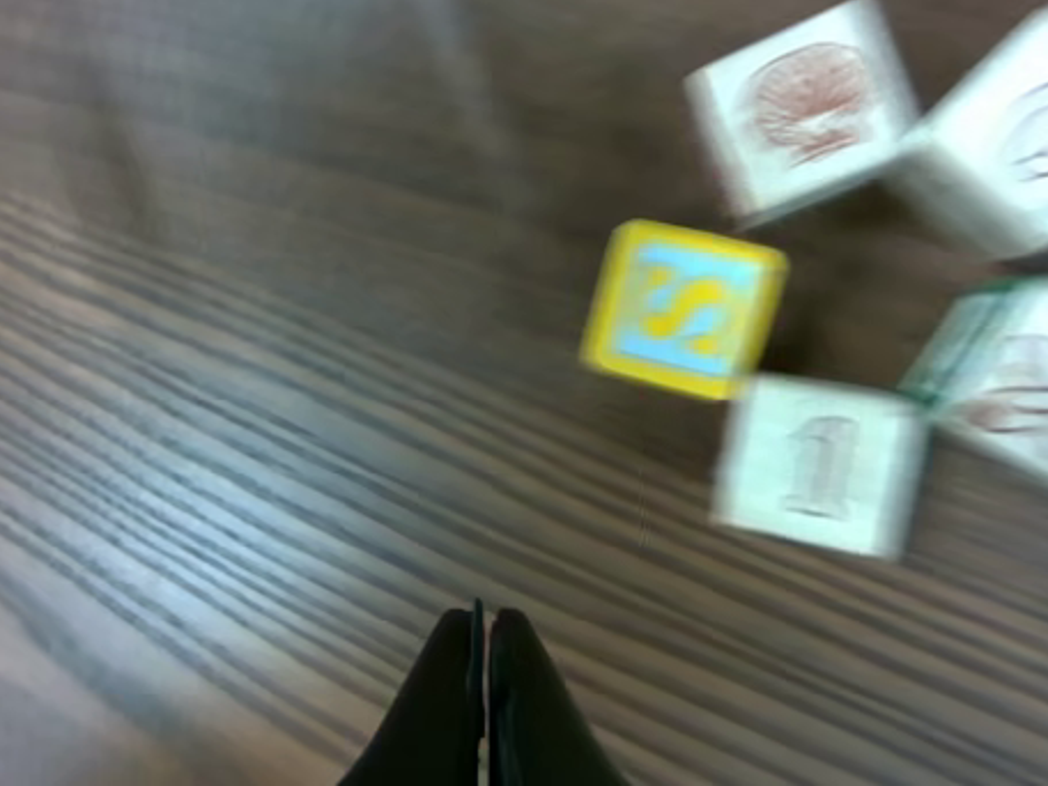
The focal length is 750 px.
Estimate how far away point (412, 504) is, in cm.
19.4
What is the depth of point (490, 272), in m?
0.183
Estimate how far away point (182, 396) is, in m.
0.211
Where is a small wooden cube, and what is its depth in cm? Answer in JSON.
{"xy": [805, 104], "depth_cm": 13.4}
